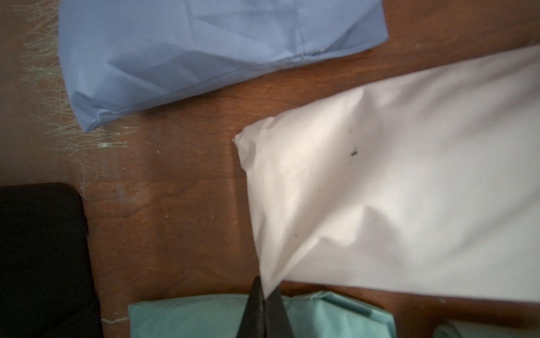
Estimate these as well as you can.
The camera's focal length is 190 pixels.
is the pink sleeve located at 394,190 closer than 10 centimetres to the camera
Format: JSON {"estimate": true}
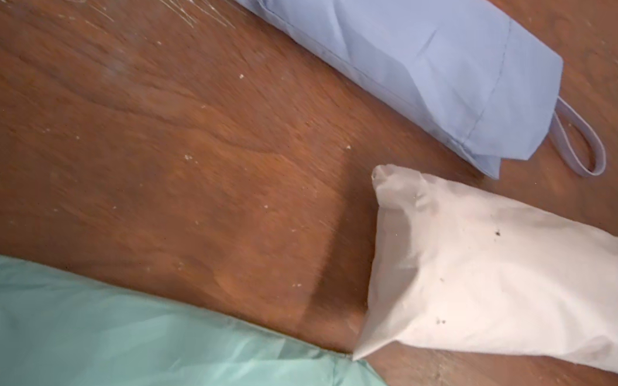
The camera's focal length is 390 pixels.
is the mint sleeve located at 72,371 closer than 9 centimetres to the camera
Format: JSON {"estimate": false}
